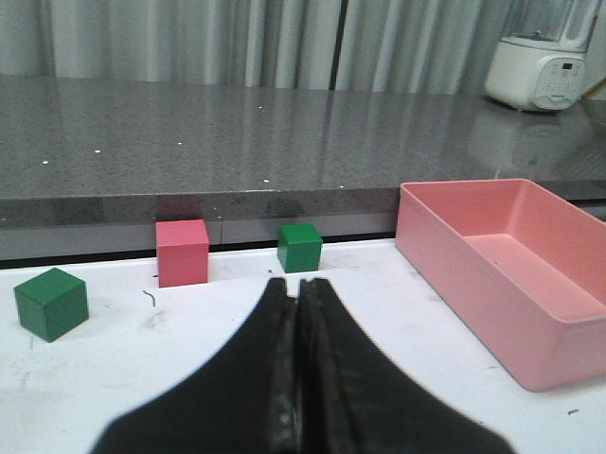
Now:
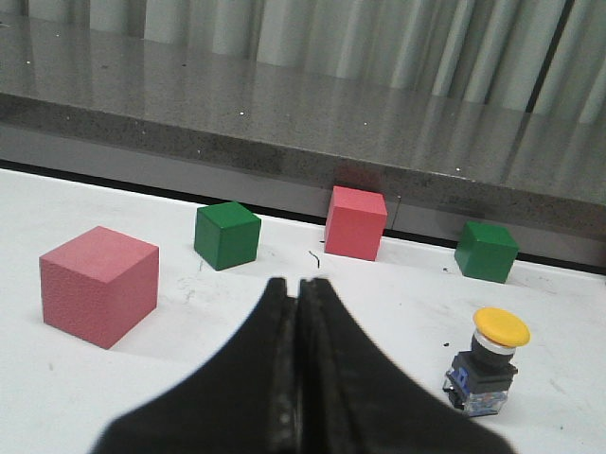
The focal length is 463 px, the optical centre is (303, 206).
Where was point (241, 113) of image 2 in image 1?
[45, 161]
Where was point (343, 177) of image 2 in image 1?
[163, 211]
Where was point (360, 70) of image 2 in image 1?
[171, 70]
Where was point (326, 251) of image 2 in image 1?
[160, 285]
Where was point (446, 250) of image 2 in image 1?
[269, 250]
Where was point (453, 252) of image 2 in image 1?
[275, 251]
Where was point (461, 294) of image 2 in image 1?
hidden
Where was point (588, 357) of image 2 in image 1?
[381, 320]
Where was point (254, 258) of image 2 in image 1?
[87, 317]
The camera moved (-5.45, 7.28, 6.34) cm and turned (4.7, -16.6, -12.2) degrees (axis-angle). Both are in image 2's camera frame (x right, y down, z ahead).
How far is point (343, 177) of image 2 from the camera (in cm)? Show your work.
Match in image 1: (163, 211)
Lens distortion: small
Corrected for the turn = (163, 211) rotated by (-4.7, 16.6, 12.2) degrees = (298, 233)
Disparity in y = 233 − 177 = 56 px
Pixels from centre = 233 − 206 = 27 px
Depth = (focal length × move down − pixels from centre × move ahead) ÷ disparity = (463 × 7.28 − 27 × 6.34) ÷ 56 = (3370.64 − 171.18) ÷ 56 = 3199.46 ÷ 56 = 57.1 cm
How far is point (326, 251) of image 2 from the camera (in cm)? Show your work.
Match in image 1: (160, 285)
Lens distortion: small
Corrected for the turn = (160, 285) rotated by (-4.7, 16.6, 12.2) degrees = (280, 303)
Disparity in y = 303 − 251 = 52 px
Pixels from centre = 303 − 206 = 97 px
Depth = (focal length × move down − pixels from centre × move ahead) ÷ disparity = (463 × 7.28 − 97 × 6.34) ÷ 52 = (3370.64 − 614.98) ÷ 52 = 2755.66 ÷ 52 = 53.0 cm
